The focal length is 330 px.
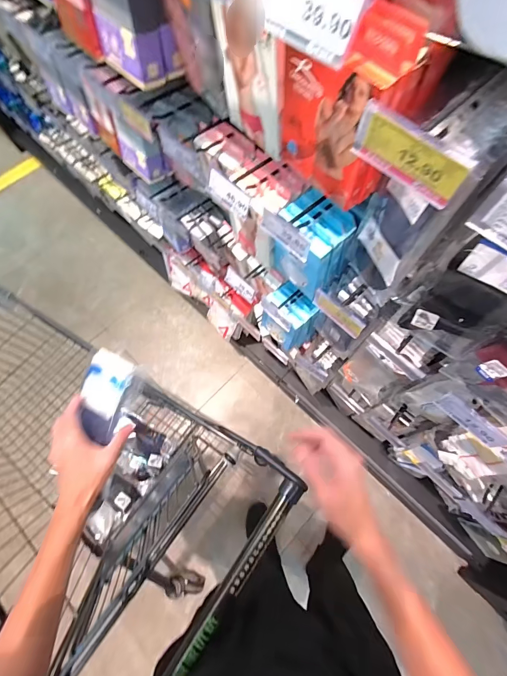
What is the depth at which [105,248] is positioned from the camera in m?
1.71

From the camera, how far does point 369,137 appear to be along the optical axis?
280 millimetres

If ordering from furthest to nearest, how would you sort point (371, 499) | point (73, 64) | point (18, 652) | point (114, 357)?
point (371, 499), point (73, 64), point (114, 357), point (18, 652)

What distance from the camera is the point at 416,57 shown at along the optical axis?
0.29 m

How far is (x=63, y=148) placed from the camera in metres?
1.53

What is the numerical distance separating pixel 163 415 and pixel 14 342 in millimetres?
468

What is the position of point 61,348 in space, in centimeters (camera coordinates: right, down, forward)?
(-59.9, 3.0, 104.2)

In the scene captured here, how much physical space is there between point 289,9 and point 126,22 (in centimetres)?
37.2

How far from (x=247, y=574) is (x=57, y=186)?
218.9 cm

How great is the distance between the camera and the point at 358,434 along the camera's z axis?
1.24 m

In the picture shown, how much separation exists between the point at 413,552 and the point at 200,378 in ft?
3.48

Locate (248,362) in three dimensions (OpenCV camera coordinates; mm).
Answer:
(-22, 102, 1454)

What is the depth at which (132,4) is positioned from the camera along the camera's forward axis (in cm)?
44.5

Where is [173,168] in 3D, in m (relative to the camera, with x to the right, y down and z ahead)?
(-0.209, -0.445, 0.842)

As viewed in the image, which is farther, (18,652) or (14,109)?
(14,109)

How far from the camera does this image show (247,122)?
1.599 ft

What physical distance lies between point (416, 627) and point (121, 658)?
1.28 metres

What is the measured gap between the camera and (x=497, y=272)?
13.42 inches

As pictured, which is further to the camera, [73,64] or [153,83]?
[73,64]

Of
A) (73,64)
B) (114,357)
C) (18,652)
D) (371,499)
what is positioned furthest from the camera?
(371,499)

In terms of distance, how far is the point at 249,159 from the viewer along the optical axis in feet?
2.05

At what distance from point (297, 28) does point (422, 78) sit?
158 millimetres

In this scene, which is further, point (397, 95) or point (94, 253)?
point (94, 253)
